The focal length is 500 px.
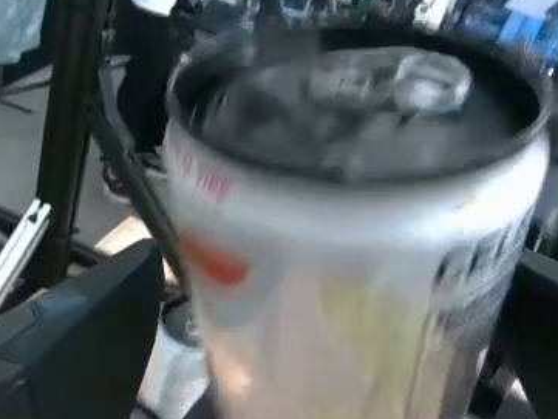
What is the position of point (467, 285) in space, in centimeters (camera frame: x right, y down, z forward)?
(2.4, 1.0, 6.5)

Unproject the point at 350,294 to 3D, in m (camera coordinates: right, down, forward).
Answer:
(0.009, 0.010, 0.062)

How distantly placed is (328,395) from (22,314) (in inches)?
1.77

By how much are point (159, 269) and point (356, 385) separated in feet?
0.157

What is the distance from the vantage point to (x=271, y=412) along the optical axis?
79 mm

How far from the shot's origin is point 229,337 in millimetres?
75

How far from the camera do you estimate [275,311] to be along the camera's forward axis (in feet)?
0.220

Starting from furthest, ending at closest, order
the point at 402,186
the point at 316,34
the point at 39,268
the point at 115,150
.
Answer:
the point at 39,268 → the point at 115,150 → the point at 316,34 → the point at 402,186

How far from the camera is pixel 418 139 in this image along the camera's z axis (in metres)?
0.065

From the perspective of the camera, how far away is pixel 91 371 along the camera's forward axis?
76mm

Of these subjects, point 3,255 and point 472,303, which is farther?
point 3,255

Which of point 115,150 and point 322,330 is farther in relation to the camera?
point 115,150

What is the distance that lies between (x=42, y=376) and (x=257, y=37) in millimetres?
55

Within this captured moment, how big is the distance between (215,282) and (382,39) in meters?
0.047

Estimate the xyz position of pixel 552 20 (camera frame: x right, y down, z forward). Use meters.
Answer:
(1.969, -1.355, 3.471)

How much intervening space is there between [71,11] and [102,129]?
4.28 inches

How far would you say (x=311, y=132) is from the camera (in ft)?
0.221

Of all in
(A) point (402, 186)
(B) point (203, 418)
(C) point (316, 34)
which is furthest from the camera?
(B) point (203, 418)

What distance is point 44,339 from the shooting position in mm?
66

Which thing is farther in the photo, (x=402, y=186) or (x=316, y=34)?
(x=316, y=34)

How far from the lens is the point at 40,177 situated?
20.03 inches

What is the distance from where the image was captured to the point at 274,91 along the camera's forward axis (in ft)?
0.240

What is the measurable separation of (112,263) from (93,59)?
40.8 cm
